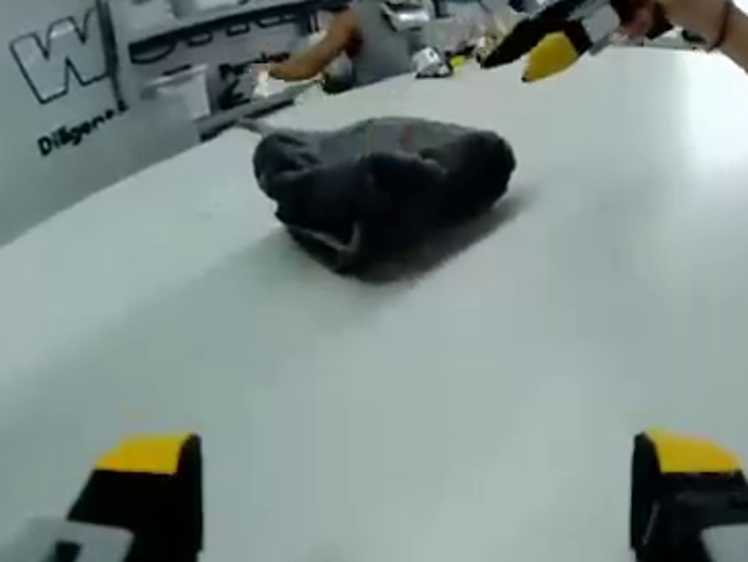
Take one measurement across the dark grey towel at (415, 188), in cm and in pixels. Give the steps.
Physical span: about 19.3 cm
Endpoints: (279, 205), (510, 177)
Span in pixels = sqrt((510 - 279)^2 + (205 - 177)^2) = 233 px
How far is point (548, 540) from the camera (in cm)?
12.9
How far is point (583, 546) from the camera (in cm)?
12.4
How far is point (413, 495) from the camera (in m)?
0.156
